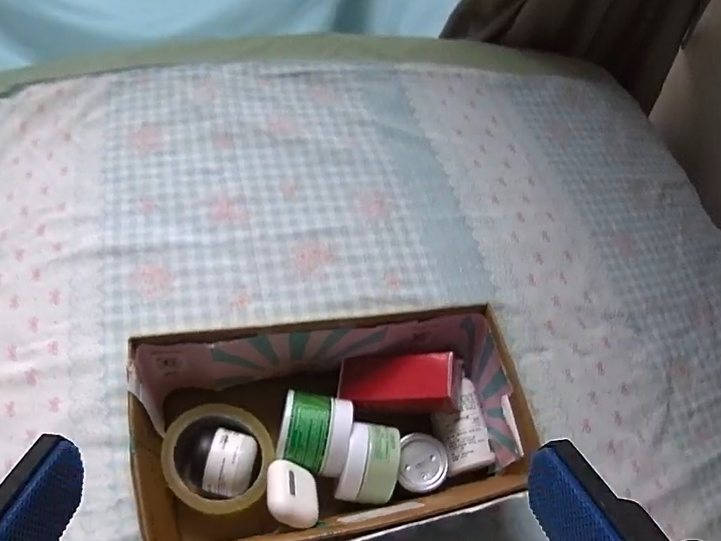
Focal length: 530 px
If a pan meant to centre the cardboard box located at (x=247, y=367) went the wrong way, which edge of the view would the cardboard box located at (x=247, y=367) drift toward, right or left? left
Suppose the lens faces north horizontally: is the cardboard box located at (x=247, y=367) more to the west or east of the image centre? west
